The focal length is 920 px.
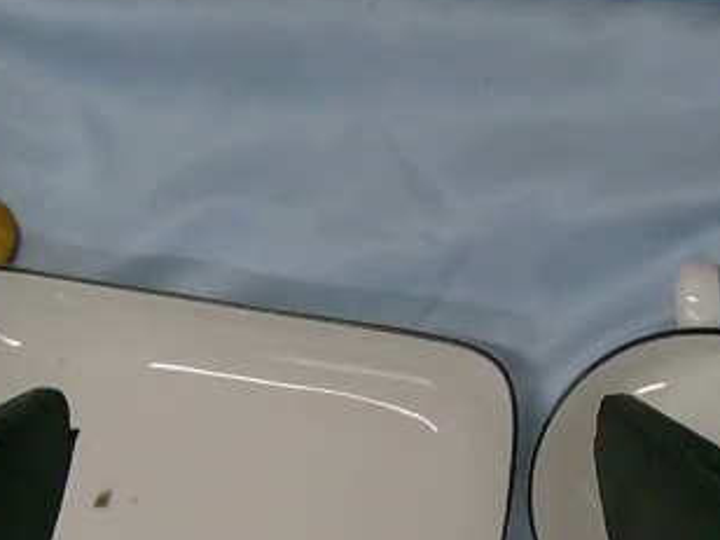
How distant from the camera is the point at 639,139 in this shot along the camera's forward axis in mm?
324

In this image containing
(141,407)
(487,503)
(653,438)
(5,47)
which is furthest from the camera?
(5,47)

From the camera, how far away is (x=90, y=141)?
39.6 cm

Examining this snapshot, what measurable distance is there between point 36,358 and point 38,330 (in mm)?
13

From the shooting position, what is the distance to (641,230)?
12.76 inches

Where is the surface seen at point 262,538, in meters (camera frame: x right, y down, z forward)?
(-0.038, 0.104, 0.353)

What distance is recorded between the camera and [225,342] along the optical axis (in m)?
0.355

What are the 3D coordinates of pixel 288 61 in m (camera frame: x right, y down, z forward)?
(-0.028, -0.083, 0.368)

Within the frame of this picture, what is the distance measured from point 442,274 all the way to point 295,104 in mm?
90

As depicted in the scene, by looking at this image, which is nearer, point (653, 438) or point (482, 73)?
point (653, 438)

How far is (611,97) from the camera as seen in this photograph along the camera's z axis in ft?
1.074

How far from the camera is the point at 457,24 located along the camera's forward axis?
34.8 cm

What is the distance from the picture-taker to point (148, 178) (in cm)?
38.7

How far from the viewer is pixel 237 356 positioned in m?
0.355

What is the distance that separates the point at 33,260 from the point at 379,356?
0.169 metres

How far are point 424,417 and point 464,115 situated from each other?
113 mm

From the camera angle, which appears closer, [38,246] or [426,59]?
[426,59]

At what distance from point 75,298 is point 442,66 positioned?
172 millimetres

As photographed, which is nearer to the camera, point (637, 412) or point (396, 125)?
point (637, 412)

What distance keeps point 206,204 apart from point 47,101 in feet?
0.293

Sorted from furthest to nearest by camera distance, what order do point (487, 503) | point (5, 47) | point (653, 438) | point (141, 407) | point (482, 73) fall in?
point (5, 47), point (141, 407), point (482, 73), point (487, 503), point (653, 438)

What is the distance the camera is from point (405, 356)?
33.0 cm

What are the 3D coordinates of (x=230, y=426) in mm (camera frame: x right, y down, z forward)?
(-51, 62, 360)
